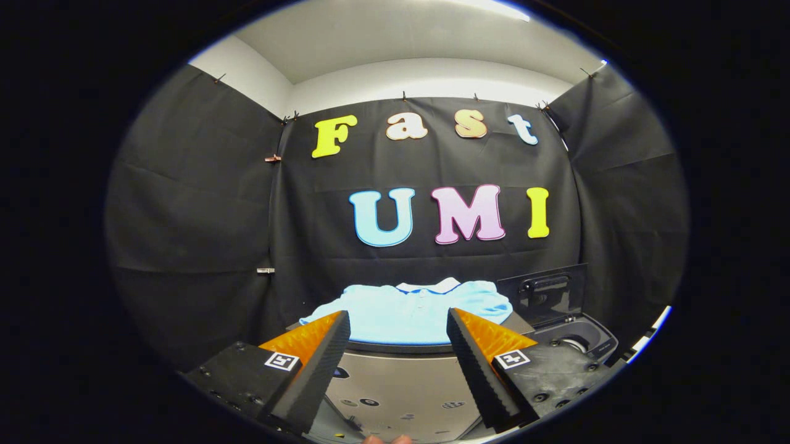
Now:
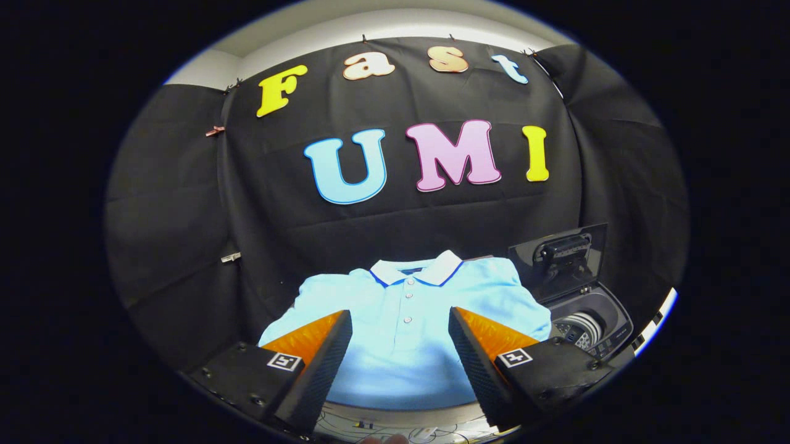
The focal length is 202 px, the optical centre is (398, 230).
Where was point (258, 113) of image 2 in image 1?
[313, 154]
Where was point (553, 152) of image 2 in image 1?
[554, 210]
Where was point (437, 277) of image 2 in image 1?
[440, 289]
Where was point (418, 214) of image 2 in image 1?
[434, 261]
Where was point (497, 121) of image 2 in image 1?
[505, 185]
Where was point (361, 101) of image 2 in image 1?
[399, 161]
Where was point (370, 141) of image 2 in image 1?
[402, 198]
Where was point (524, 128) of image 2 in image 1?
[529, 190]
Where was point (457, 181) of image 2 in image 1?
[467, 237]
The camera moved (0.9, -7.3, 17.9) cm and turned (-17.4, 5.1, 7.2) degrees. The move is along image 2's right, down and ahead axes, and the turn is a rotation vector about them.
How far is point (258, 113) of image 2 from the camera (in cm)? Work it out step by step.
Match in image 1: (313, 154)
Lens distortion: too large to triangulate
Estimated depth ≈ 63.2 cm
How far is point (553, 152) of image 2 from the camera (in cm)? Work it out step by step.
Match in image 1: (554, 210)
Lens distortion: too large to triangulate
Estimated depth ≈ 72.5 cm
